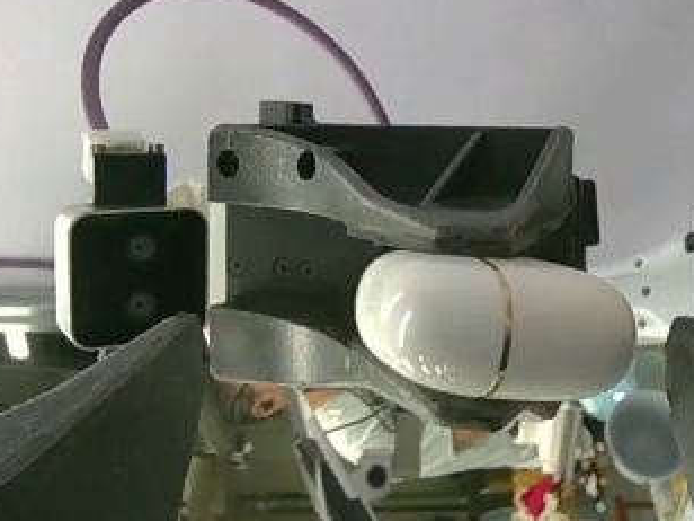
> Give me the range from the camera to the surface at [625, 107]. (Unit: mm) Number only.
732
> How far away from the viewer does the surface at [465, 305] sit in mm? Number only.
139
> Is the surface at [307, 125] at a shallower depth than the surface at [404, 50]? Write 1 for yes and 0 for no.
1
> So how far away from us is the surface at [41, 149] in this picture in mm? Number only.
776
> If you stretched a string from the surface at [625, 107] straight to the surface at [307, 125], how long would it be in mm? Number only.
554
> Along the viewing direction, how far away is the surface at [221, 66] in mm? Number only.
730
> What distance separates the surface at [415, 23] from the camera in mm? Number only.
700
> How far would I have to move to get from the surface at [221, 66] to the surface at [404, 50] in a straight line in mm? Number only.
150
